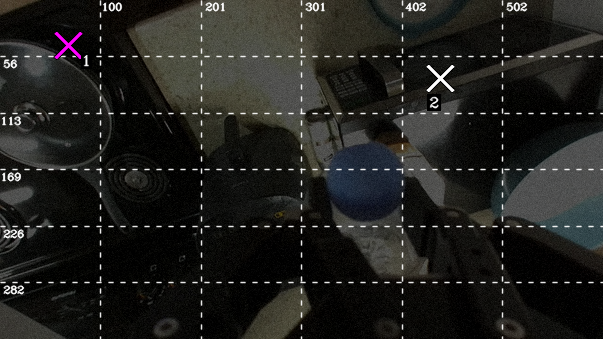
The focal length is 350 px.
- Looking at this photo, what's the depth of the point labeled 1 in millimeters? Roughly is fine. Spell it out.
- six hundred eighty-three millimetres
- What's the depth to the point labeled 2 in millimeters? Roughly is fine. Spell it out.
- six hundred twenty-seven millimetres
